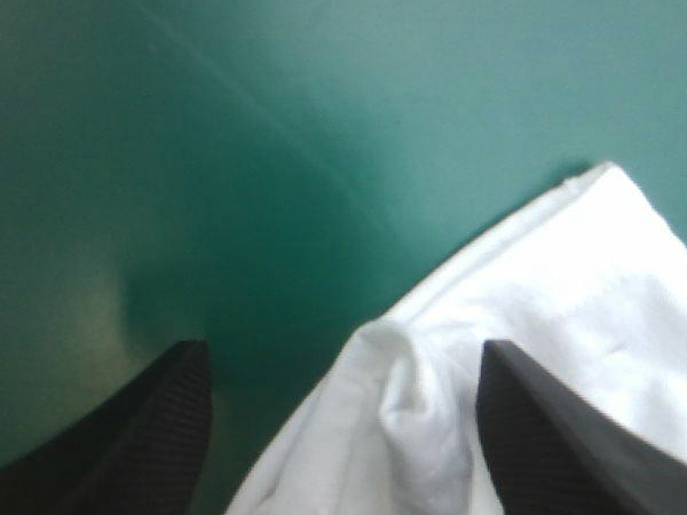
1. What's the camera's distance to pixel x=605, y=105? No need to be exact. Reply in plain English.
About 127mm.
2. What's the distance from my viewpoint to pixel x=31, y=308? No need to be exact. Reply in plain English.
133mm.
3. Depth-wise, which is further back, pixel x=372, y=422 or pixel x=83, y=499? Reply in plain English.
pixel x=372, y=422
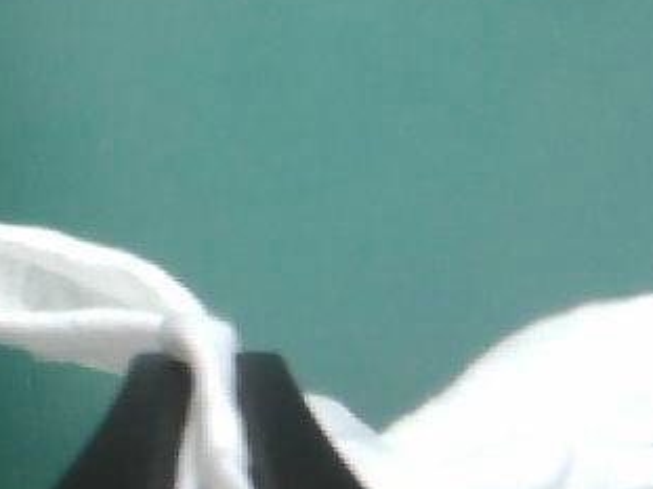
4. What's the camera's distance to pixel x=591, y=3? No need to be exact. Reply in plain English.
About 513mm.
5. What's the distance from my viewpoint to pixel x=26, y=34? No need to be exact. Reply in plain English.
475mm.
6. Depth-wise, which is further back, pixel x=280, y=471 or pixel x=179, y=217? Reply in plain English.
pixel x=179, y=217
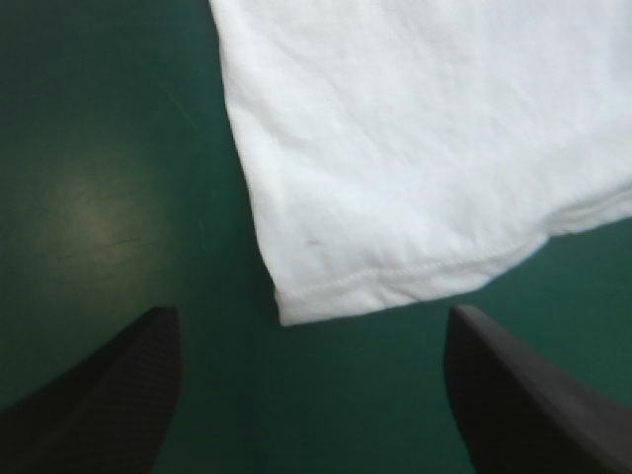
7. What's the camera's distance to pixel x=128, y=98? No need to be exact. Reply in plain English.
About 179mm.
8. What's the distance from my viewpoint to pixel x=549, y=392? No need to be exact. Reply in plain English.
80mm.
